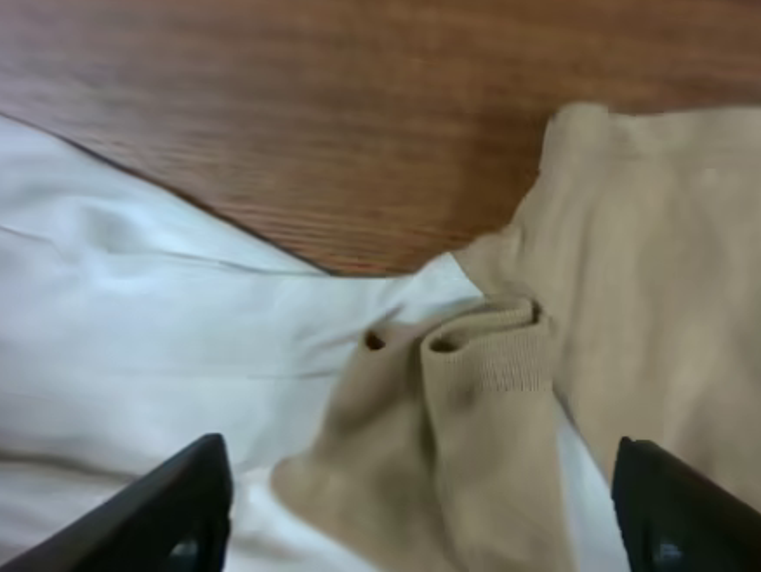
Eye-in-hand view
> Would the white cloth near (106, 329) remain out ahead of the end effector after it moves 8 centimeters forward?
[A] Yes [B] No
[B] No
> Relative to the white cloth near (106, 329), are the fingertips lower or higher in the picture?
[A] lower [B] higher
[A] lower
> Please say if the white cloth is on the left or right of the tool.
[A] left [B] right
[A] left
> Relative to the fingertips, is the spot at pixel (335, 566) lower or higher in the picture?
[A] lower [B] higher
[A] lower
